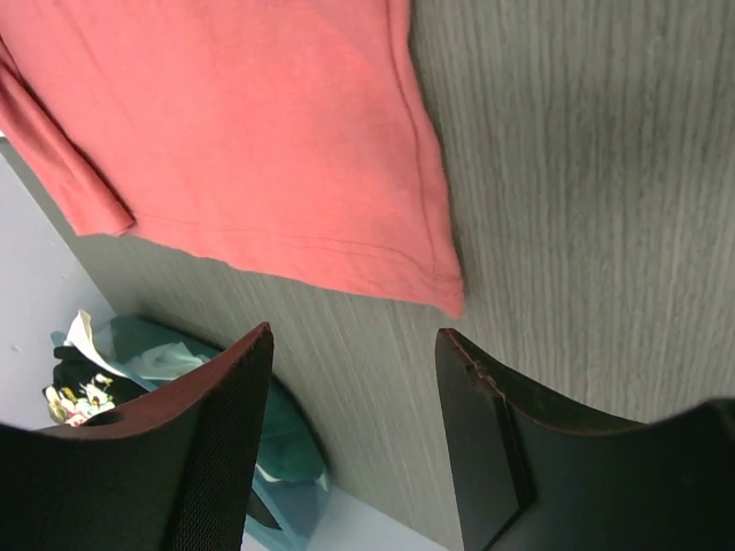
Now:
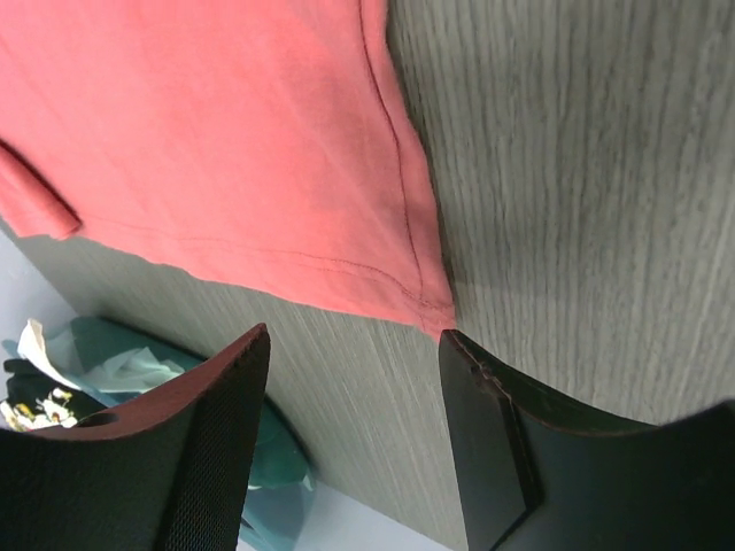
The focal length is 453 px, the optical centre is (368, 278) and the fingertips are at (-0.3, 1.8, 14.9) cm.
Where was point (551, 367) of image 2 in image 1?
[549, 340]
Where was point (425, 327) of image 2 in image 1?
[437, 301]
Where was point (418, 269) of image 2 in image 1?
[431, 245]
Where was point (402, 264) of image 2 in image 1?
[418, 242]
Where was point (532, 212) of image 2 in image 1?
[527, 191]
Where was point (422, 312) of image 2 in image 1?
[434, 286]
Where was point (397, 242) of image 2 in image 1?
[414, 222]
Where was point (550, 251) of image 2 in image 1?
[543, 225]
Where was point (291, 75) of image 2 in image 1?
[331, 78]
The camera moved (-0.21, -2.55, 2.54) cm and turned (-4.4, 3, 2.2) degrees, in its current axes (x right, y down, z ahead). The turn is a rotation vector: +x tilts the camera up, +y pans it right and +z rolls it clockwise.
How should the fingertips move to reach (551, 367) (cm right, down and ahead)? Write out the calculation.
Same point in image 1: (549, 340)
Lens distortion: small
Corrected for the turn = (549, 340) rotated by (4.4, -3, -2.2) degrees = (522, 298)
Shift in y = 298 − 367 = -69 px
Pixels from centre = 298 − 278 = 20 px
Depth = (focal length × move down − pixels from centre × move ahead) / shift = (453 × (-2.55) − 20 × 2.54) / (-69) = (-1155.15 − 50.8) / (-69) = -1205.95 / (-69) = 17.5 cm
Right of the camera = (x − centre x) × depth / focal length = (551 − 368) × 17.5 / 453 = 7.1 cm
Down from the camera = (y − centre y) × depth / focal length = (367 − 278) × 17.5 / 453 = 3.4 cm
From the fingertips = (right, down, depth) − fingertips = (7.1, 3.4, 17.5) − (-0.3, 1.8, 14.9) = (7.4, 1.6, 2.6) cm
If I closed now, would that point be between the fingertips? no
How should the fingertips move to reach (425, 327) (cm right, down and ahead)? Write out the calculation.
Same point in image 1: (437, 301)
Lens distortion: small
Corrected for the turn = (437, 301) rotated by (4.4, -3, -2.2) degrees = (413, 264)
Shift in y = 264 − 327 = -63 px
Pixels from centre = 264 − 278 = -14 px
Depth = (focal length × move down − pixels from centre × move ahead) / shift = (453 × (-2.55) − (-14) × 2.54) / (-63) = (-1155.15 − (-35.56)) / (-63) = -1119.59 / (-63) = 17.8 cm
Right of the camera = (x − centre x) × depth / focal length = (425 − 368) × 17.8 / 453 = 2.2 cm
Down from the camera = (y − centre y) × depth / focal length = (327 − 278) × 17.8 / 453 = 1.9 cm
From the fingertips = (right, down, depth) − fingertips = (2.2, 1.9, 17.8) − (-0.3, 1.8, 14.9) = (2.5, 0.1, 2.9) cm
If I closed now, would that point be between the fingertips? no
